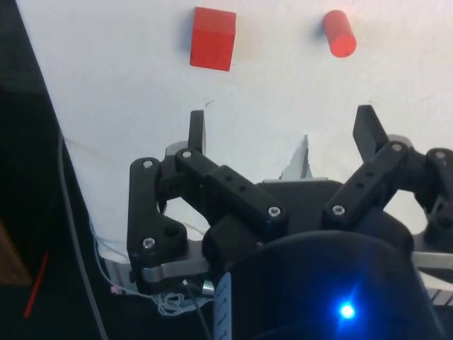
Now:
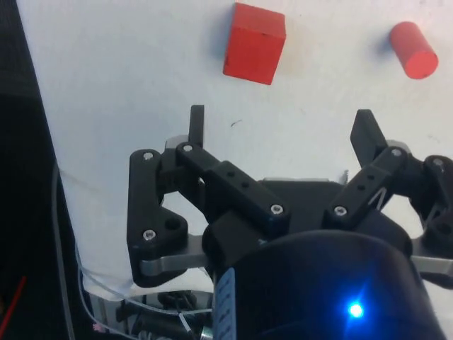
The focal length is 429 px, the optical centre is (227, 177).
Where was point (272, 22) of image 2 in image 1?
[225, 21]
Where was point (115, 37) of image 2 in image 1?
[102, 42]
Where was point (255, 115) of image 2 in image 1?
[224, 96]
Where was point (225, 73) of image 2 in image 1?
[192, 64]
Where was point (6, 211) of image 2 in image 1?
[25, 196]
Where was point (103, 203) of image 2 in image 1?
[108, 179]
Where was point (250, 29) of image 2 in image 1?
[206, 29]
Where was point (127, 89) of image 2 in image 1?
[117, 82]
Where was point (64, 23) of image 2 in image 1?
[60, 33]
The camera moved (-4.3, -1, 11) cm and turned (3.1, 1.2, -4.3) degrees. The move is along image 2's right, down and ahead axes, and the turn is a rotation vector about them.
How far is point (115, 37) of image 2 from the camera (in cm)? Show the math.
In image 1: (102, 42)
Lens distortion: small
Corrected for the turn = (102, 42) rotated by (-3.1, -1.2, 4.3) degrees = (104, 57)
Disparity in y = 57 − 37 = 20 px
Pixels from centre = 57 − 177 = -120 px
Depth = (focal length × move down − pixels from centre × move ahead) ÷ disparity = (429 × (-1) − (-120) × 11) ÷ 20 = (-429 − (-1320)) ÷ 20 = 891 ÷ 20 = 44.5 cm
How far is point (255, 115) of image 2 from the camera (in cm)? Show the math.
In image 1: (224, 96)
Lens distortion: small
Corrected for the turn = (224, 96) rotated by (-3.1, -1.2, 4.3) degrees = (220, 119)
Disparity in x = 220 − 255 = -35 px
Pixels from centre = 220 − 227 = -7 px
Depth = (focal length × move right − pixels from centre × move ahead) ÷ disparity = (429 × (-4.3) − (-7) × 11) ÷ (-35) = (-1844.7 − (-77)) ÷ (-35) = -1767.7 ÷ (-35) = 50.5 cm
